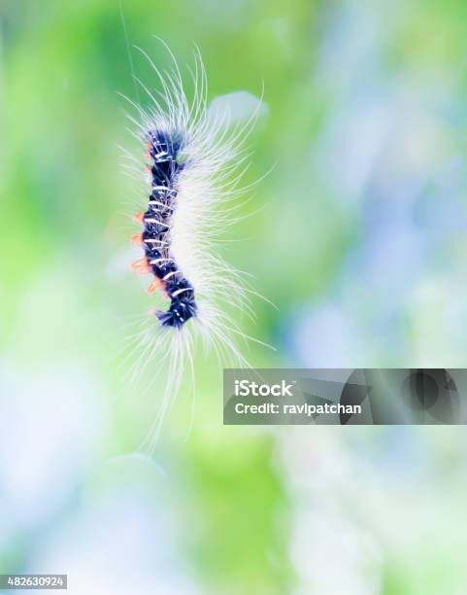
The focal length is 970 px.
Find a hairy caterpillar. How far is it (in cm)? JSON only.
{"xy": [188, 225], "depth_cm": 12.4}
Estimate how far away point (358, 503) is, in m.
0.121
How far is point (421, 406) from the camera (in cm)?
12.1
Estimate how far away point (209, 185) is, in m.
0.124
